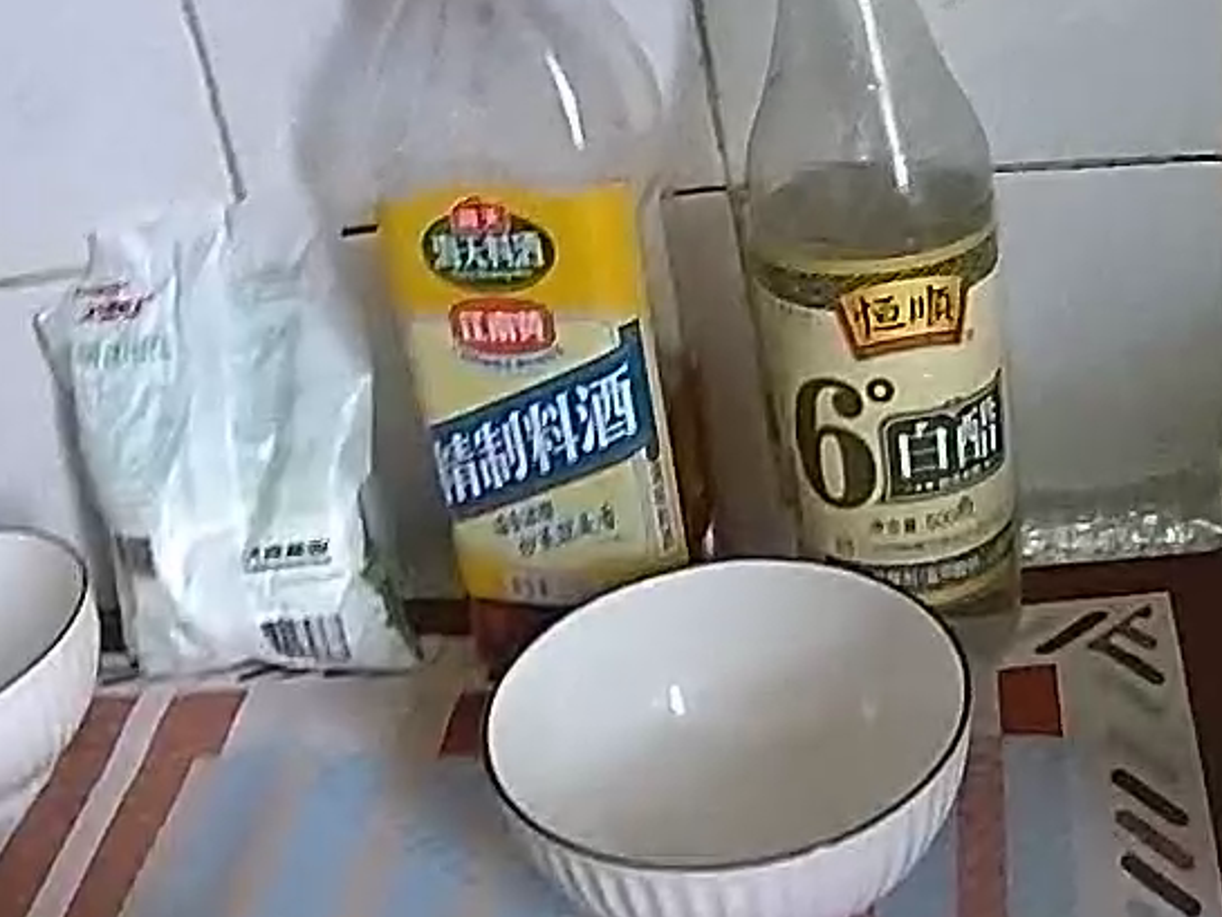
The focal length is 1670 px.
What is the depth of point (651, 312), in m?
0.445
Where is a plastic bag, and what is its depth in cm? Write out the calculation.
Location: (211, 362)
Edge pixels: (184, 213), (259, 659)
Size in pixels = sqrt((259 - 184)^2 + (659 - 213)^2) = 452 px
Real size ≈ 14.4 cm
Depth = focal length * real size / size in pixels = 1670 * 14.4 / 452 = 53.2 cm
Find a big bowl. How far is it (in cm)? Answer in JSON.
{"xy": [734, 745], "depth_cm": 42.8}
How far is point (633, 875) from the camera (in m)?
0.354
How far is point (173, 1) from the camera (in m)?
0.469
